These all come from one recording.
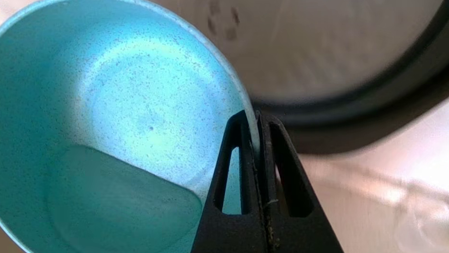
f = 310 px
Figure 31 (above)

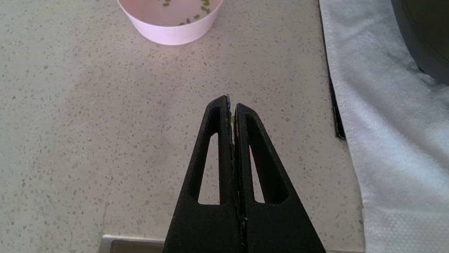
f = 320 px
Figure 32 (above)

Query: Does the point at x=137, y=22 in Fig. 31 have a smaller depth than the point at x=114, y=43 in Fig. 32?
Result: yes
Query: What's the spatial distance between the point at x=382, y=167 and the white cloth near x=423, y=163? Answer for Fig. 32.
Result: 37 mm
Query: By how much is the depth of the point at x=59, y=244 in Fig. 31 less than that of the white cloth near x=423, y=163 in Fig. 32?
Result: 165 mm
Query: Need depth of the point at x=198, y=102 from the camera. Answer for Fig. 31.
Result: 164 mm
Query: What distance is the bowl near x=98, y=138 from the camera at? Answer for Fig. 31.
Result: 179 mm
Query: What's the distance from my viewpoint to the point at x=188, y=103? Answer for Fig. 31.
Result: 165 mm
